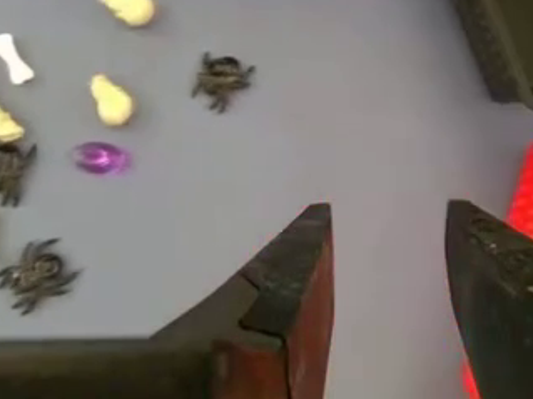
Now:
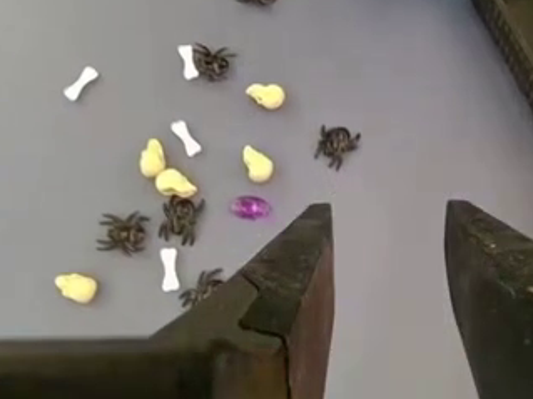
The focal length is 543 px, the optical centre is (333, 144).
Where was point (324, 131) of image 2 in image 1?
[207, 60]
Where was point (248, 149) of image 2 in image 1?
[99, 79]
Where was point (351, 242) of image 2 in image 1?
[234, 209]
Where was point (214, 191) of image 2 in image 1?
[49, 134]
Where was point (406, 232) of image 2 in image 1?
[306, 198]
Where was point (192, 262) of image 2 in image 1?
[15, 230]
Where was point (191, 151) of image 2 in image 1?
[18, 77]
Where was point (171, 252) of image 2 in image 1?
out of view
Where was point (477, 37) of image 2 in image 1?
out of view
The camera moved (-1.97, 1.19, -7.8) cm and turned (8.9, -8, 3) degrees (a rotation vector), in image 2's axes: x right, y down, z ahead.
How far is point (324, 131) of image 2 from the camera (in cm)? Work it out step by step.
Same point in image 1: (207, 60)
Lens distortion: small
With the camera's turn undone = (207, 60) rotated by (-8.9, 8, -3) degrees = (284, 151)
Shift in x = 284 - 324 = -40 px
Pixels from centre = 284 - 333 = -49 px
Depth = (focal length * move right - pixels from centre * move ahead) / shift = (543 * (-1.97) - (-49) * (-7.8)) / (-40) = (-1069.71 - 382.2) / (-40) = -1451.91 / (-40) = 36.3 cm
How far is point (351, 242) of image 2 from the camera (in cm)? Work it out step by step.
Same point in image 1: (234, 209)
Lens distortion: small
With the camera's turn undone = (234, 209) rotated by (-8.9, 8, -3) degrees = (315, 299)
Shift in y = 299 - 242 = 57 px
Pixels from centre = 299 - 144 = 155 px
Depth = (focal length * move down - pixels from centre * move ahead) / shift = (543 * 1.19 - 155 * (-7.8)) / 57 = (646.17 - (-1209)) / 57 = 1855.17 / 57 = 32.5 cm
